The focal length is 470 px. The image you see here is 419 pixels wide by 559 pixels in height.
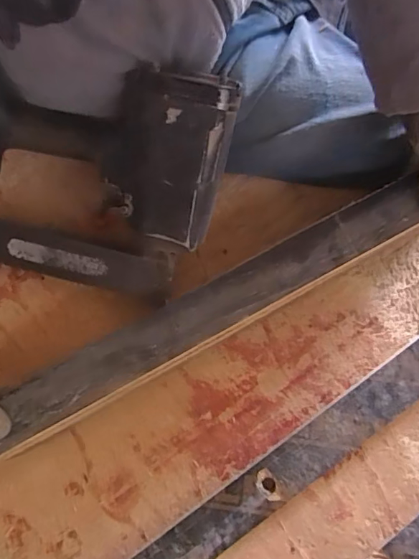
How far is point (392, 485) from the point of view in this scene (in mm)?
468

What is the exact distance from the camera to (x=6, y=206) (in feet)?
1.787

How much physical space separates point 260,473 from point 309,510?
6.5cm

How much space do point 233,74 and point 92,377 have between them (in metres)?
0.309

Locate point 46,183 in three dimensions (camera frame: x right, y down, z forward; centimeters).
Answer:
(-18.7, -10.8, 55.4)

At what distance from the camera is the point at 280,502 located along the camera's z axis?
0.453 meters

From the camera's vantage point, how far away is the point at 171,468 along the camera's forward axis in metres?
0.476

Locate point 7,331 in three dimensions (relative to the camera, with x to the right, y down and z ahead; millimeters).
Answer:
(-217, 57, 511)

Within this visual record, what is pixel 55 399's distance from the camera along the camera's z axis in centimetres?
43.4

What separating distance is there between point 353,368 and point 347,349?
0.068 ft

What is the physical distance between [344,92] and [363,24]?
0.296 feet

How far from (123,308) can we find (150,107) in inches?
8.33

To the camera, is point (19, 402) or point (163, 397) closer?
point (19, 402)

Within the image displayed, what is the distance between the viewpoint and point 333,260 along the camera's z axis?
1.500 ft

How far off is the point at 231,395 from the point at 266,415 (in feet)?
0.139

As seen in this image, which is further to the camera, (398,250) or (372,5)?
(398,250)

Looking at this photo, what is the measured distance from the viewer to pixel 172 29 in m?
0.393

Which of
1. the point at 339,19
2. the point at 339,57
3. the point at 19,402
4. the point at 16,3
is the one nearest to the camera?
the point at 16,3

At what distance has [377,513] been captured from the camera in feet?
1.510

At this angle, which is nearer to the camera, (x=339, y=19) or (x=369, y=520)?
(x=369, y=520)

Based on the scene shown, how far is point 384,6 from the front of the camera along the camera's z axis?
362mm

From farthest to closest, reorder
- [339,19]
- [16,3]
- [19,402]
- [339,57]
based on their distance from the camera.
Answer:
[339,19], [339,57], [19,402], [16,3]

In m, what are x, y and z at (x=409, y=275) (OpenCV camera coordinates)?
(0.222, -0.003, 0.519)
